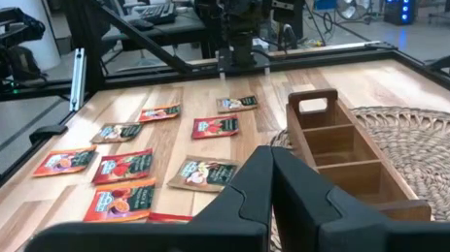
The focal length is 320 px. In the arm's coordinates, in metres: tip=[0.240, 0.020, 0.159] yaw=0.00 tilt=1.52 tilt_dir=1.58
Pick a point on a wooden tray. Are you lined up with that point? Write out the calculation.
Wooden tray: pixel (332, 144)
Where the gripper would land, going straight down: below the image
Gap right in the image ≈ 0.092 m
Gap up in the image ≈ 0.235 m
Image right, in the arm's axes = (cos(yaw), sin(yaw)) = (cos(0.00), sin(0.00)) = (1.000, 0.000)
Image up, in the arm's axes = (-sin(yaw), cos(yaw)) = (0.000, 1.000)
Move = gap right × image right + gap up × image up = 0.092 × (1.000, 0.000) + 0.235 × (0.000, 1.000) = (0.092, 0.235) m
Goal = tip + move = (0.240, 0.020) + (0.092, 0.235) = (0.332, 0.255) m
Length of the move = √(0.092² + 0.235²) = 0.252 m
Lined up (within 0.02 m)? 0.252 ≥ 0.02, so no
